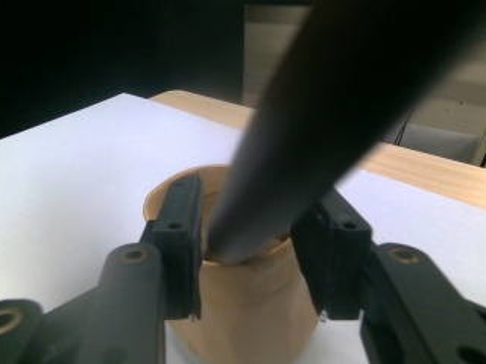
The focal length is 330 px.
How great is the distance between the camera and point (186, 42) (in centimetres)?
102.1

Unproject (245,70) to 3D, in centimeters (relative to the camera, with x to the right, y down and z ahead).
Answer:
(0.8, -56.9, 168.3)

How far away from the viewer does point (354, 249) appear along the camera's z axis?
76 millimetres

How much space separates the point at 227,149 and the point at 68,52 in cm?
63.7

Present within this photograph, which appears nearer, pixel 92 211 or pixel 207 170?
pixel 207 170

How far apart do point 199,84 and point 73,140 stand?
799 millimetres

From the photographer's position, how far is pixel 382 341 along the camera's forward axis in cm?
6.8

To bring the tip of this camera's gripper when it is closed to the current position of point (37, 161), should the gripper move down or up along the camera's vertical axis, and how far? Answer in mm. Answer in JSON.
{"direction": "up", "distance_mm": 31}

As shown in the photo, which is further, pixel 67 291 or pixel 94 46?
pixel 94 46

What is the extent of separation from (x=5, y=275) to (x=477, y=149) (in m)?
1.480

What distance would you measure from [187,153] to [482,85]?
119.1cm

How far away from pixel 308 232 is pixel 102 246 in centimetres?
19.0

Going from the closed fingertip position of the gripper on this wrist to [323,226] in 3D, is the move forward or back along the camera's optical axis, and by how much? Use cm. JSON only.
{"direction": "back", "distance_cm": 3.1}

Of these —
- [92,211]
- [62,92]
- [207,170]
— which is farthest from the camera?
[62,92]

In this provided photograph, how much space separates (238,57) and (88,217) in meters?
1.106

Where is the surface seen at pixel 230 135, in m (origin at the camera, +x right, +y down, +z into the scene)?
(-0.015, -0.053, 0.375)

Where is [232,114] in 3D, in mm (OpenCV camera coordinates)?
(-15, -97, 471)

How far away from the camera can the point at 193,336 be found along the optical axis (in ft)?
0.464

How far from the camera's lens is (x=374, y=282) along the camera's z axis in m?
0.071

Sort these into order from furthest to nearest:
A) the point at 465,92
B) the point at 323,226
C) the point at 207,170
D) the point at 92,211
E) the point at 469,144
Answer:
the point at 469,144 → the point at 465,92 → the point at 92,211 → the point at 207,170 → the point at 323,226

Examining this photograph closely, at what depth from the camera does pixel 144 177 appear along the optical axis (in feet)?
1.006

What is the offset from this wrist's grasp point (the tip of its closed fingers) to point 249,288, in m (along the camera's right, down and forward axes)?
(0.002, 0.031, 0.008)

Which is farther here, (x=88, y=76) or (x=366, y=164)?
(x=88, y=76)

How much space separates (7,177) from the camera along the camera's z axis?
316mm

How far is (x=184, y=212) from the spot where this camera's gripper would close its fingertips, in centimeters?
3.4

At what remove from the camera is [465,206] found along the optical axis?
0.258m

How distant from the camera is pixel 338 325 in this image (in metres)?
0.180
